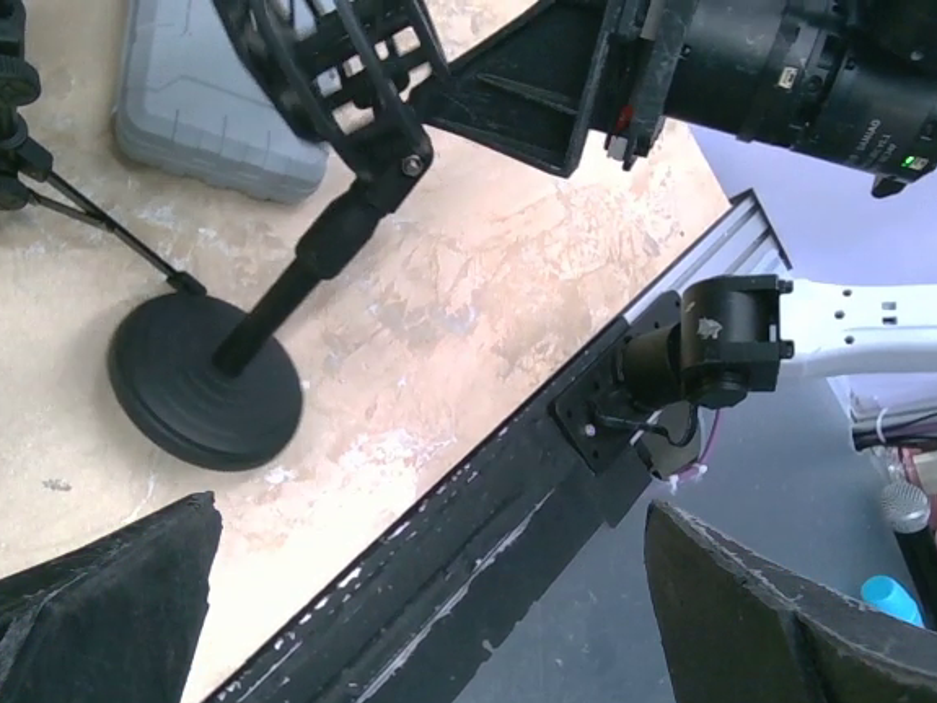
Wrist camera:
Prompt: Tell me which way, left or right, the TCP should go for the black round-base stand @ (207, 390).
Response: left

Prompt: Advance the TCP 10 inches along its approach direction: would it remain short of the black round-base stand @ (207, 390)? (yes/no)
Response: no

